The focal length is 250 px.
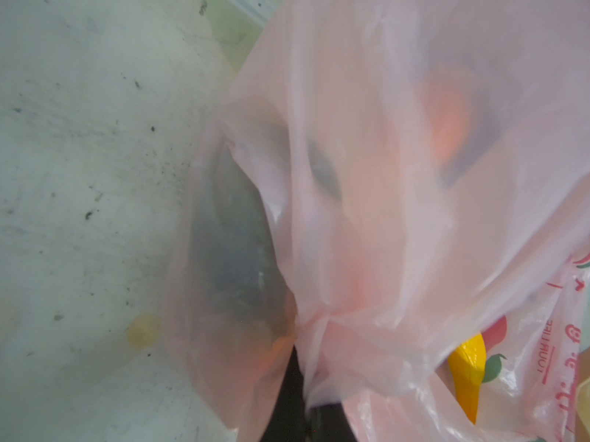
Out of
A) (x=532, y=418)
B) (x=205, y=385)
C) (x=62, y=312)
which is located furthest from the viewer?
(x=532, y=418)

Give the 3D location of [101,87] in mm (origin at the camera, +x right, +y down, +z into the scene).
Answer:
(-81, -53, 108)

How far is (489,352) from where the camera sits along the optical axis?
0.183 metres

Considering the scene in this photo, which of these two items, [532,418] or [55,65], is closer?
[55,65]

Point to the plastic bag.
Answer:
[385,229]

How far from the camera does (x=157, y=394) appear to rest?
110 millimetres

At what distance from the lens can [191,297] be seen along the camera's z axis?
119mm

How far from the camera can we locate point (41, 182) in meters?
0.098

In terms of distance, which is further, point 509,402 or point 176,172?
point 509,402

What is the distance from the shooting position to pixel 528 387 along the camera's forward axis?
0.175 metres

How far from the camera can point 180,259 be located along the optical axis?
118mm

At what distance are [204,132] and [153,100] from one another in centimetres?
2.4

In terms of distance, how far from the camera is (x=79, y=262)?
10.1 cm

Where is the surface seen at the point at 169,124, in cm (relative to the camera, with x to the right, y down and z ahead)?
(-5.8, -4.2, 11.8)

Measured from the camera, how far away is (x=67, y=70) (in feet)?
0.338

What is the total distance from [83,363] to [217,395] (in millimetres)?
54

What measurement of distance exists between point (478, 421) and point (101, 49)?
1.012 feet

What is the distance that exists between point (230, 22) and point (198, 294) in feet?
0.440
